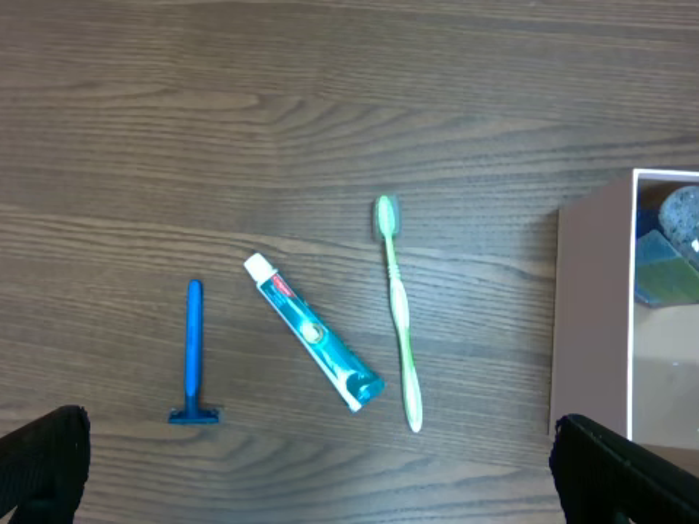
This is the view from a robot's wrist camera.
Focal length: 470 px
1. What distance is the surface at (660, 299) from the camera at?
13.8 in
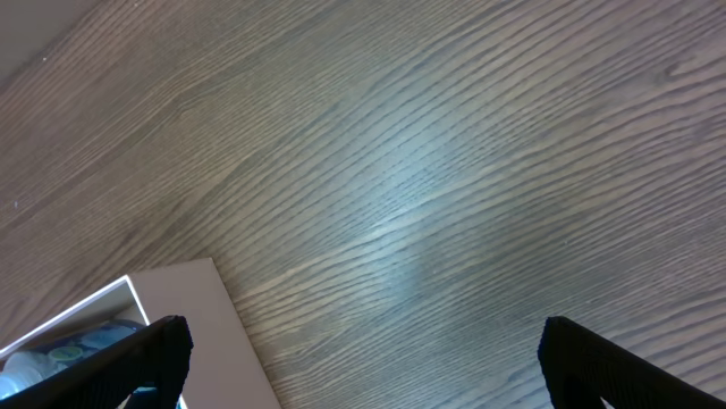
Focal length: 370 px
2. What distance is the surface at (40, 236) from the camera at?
17.2 in
